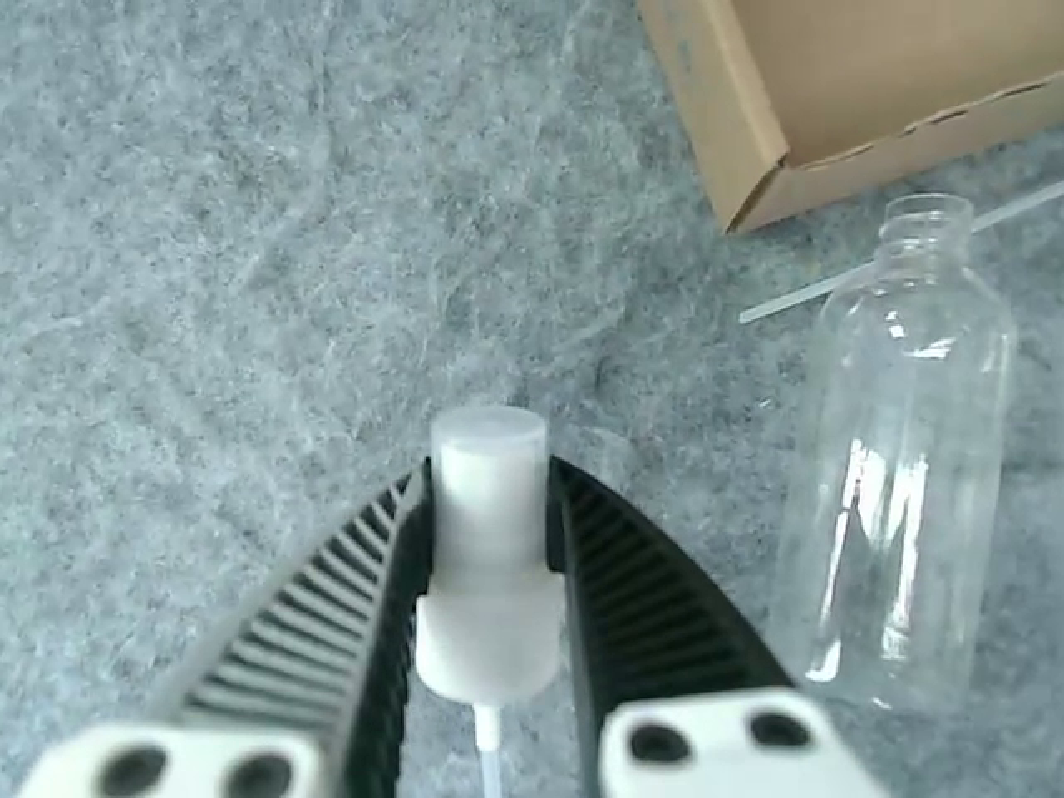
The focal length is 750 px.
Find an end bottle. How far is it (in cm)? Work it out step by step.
Position in the image: (898, 482)
Edge pixels: (859, 703), (940, 194)
Apparent size = √((940 - 859)² + (703 - 194)²) = 515 px
Actual size ≈ 12.7 cm
Distance from the camera = focal length · actual size / apparent size = 750 · 12.7 / 515 = 18.5 cm
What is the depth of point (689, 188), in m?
0.19
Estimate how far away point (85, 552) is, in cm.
20.8
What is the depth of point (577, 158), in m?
0.20
